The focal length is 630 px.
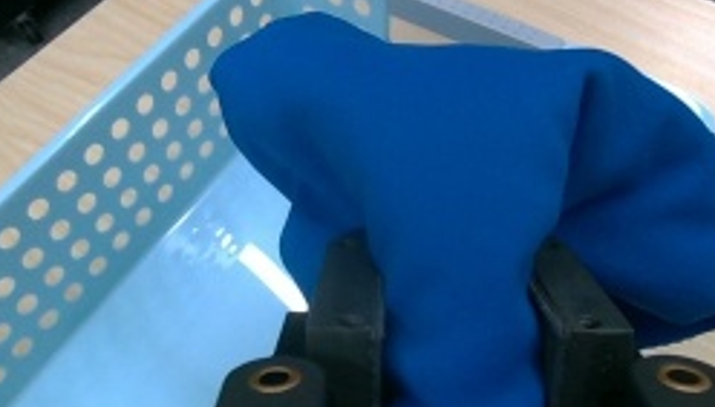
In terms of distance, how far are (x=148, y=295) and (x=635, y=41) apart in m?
0.29

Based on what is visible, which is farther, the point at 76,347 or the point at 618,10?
the point at 618,10

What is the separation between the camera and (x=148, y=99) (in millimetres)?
265

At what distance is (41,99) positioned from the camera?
36.5cm

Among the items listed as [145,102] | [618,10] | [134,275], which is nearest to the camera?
[145,102]

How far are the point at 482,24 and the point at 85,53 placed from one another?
0.25m

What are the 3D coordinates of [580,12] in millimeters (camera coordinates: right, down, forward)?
(130, -110, 363)

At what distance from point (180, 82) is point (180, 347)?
116mm

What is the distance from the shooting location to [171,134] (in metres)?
0.28

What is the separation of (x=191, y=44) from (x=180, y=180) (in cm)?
6.5

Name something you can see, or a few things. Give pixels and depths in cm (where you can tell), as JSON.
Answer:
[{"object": "basket", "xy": [33, 281], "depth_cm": 25.3}, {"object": "blue cloth", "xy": [494, 206]}]

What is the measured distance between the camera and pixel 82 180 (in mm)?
253

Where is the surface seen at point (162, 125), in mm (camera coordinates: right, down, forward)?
(-84, -34, 278)

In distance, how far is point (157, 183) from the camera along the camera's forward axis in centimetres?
29.0

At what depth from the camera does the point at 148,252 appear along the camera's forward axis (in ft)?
0.99

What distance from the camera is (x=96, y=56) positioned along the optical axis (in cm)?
37.9

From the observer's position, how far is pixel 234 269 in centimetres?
29.6

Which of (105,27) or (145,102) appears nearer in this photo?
(145,102)
